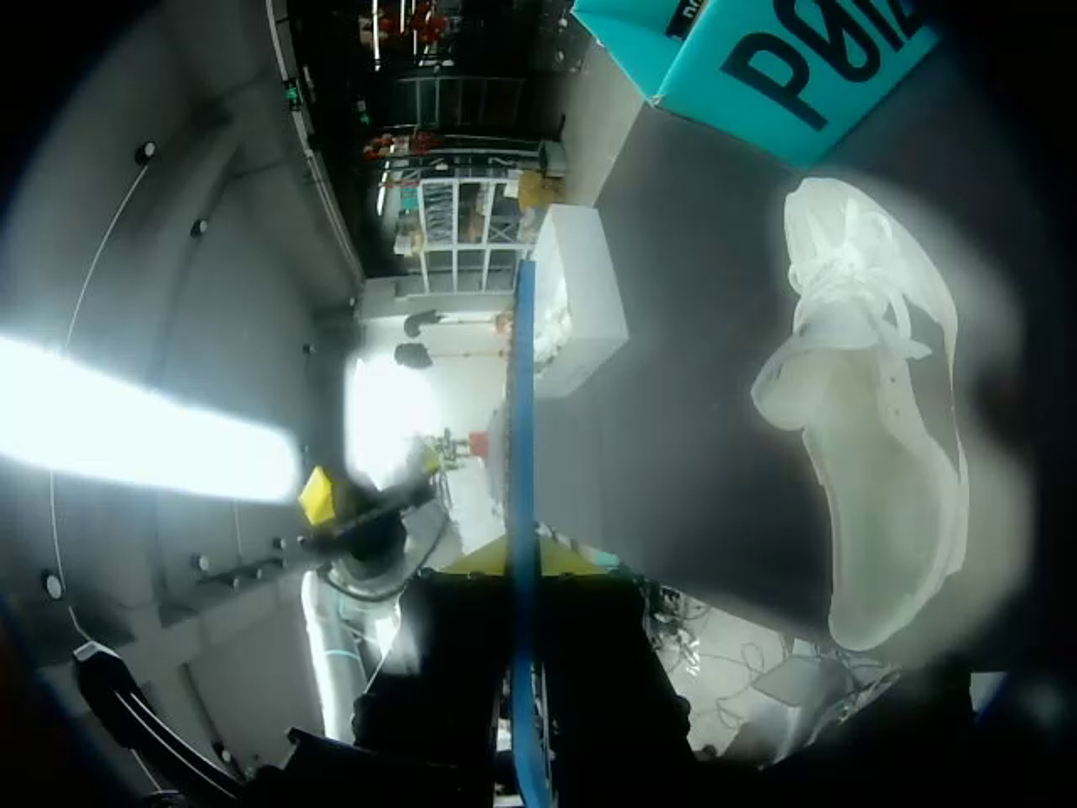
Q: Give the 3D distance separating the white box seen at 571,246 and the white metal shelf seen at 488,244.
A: 3791 millimeters
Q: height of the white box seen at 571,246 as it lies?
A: 96 millimeters
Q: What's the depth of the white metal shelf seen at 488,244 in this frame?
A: 3943 millimeters
